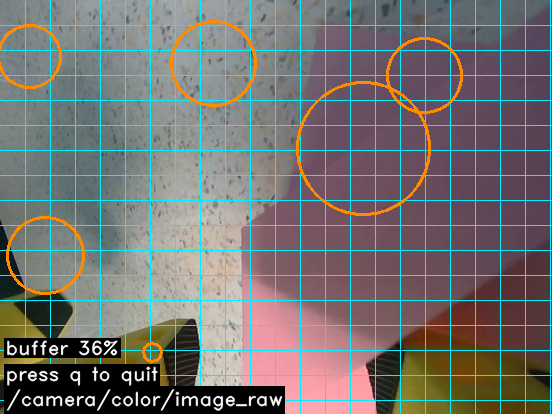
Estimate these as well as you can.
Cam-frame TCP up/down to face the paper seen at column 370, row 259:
Up.
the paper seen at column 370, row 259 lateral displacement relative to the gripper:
2 cm to the right.
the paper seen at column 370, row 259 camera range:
8 cm.
